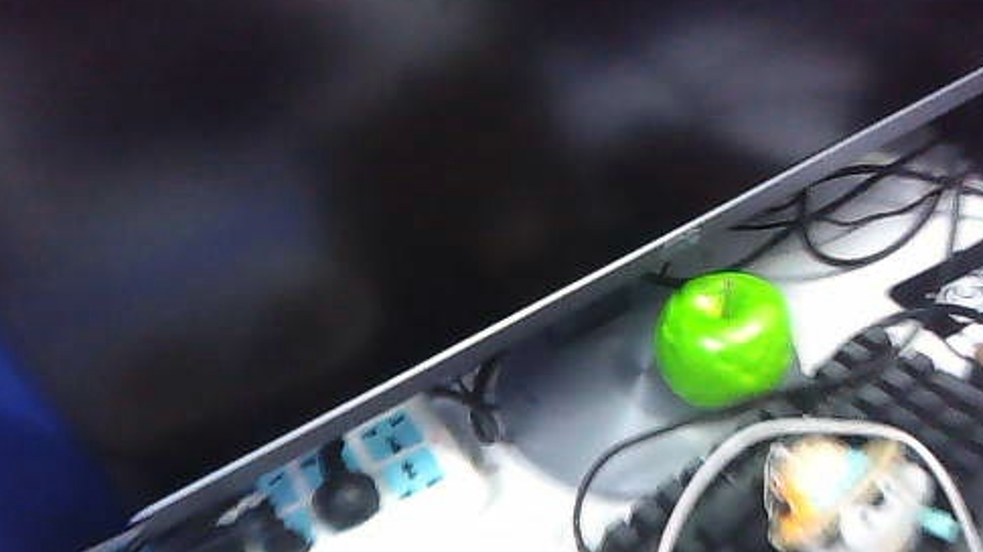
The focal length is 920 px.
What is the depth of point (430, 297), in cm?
43.4
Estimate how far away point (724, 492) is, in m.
0.50
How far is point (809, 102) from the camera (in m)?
0.49
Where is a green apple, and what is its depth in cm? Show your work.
Position in the image: (724, 346)
Edges: (658, 354), (788, 322)
Size in pixels = √((788 − 658)² + (354 − 322)²) = 134 px
True size ≈ 7.6 cm
Depth = focal length × true size / size in pixels = 920 × 7.6 / 134 = 52.2 cm
